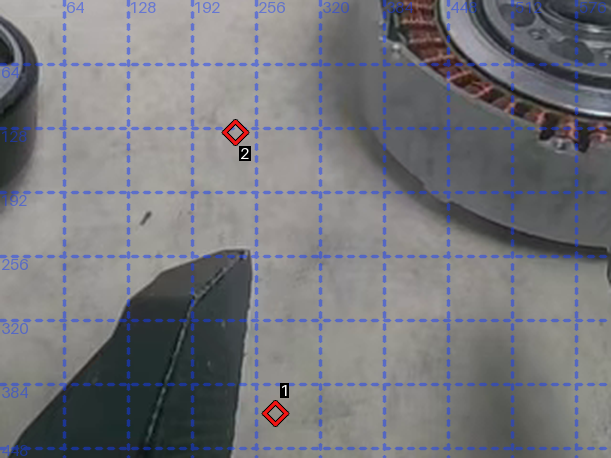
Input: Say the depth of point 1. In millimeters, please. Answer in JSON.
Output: {"estimate_mm": 114}
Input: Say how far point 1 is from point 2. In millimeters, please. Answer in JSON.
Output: {"estimate_mm": 64}
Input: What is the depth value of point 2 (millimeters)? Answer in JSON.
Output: {"estimate_mm": 156}
